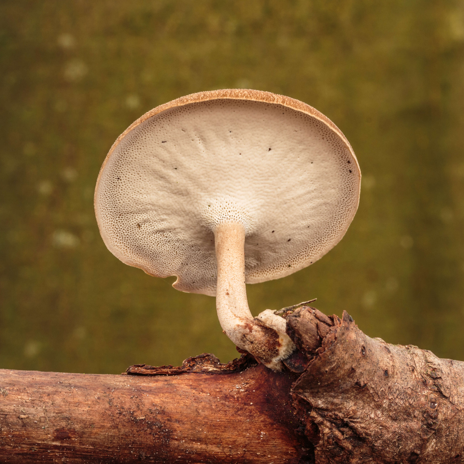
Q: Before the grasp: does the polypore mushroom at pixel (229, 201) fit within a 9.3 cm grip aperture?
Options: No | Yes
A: Yes
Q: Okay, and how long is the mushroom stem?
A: 2.5 cm.
